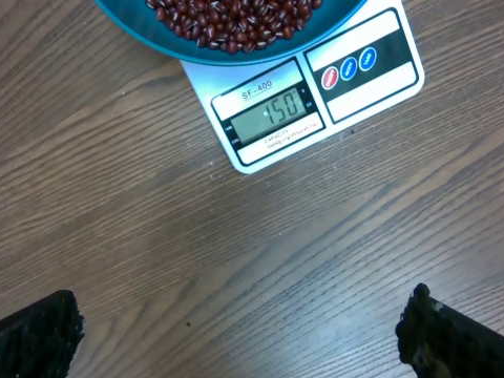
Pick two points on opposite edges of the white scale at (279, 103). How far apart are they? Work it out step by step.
Physical span ≈ 15.4 cm
Edges: (210, 119), (417, 51)
Span in pixels = √((417 - 210)² + (119 - 51)²) = 218 px
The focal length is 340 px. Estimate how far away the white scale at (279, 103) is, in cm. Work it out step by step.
Depth = focal length × physical span / span in pixels = 340 × 15.4 / 218 = 24.0 cm
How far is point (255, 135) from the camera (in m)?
0.253
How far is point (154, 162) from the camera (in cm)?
27.6
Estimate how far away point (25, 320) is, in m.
0.074
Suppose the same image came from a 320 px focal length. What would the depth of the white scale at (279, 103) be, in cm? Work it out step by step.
Depth = focal length × physical span / span in pixels = 320 × 15.4 / 218 = 22.6 cm
